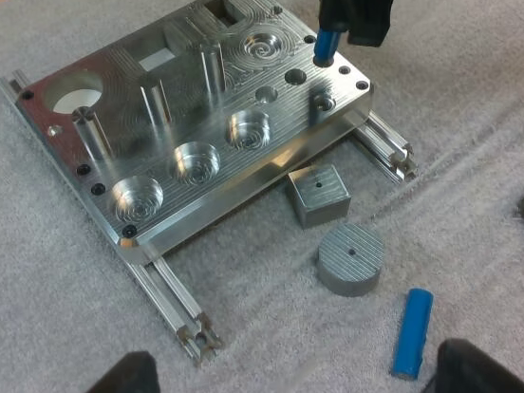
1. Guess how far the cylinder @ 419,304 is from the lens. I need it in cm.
42 centimetres
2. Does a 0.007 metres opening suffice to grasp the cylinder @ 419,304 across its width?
no
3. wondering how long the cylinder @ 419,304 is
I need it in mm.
67 millimetres
